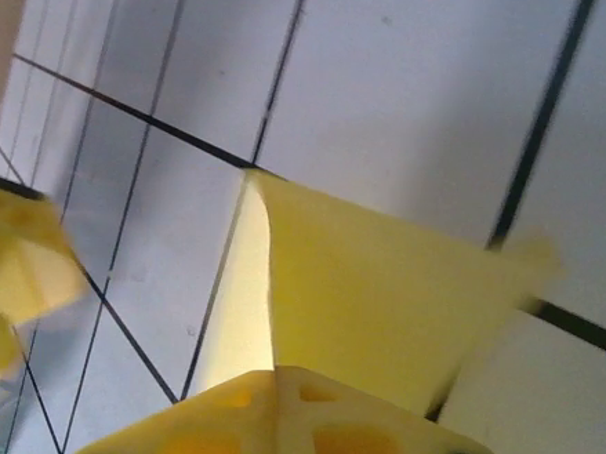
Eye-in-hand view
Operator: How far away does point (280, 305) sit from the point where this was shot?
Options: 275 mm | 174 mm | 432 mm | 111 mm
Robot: 174 mm
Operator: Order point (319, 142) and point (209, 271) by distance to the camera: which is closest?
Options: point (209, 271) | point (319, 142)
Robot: point (319, 142)
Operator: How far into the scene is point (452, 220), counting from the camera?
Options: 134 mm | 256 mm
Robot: 134 mm
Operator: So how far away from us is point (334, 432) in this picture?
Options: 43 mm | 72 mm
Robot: 72 mm
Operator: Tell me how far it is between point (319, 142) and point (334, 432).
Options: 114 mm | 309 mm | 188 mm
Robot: 114 mm
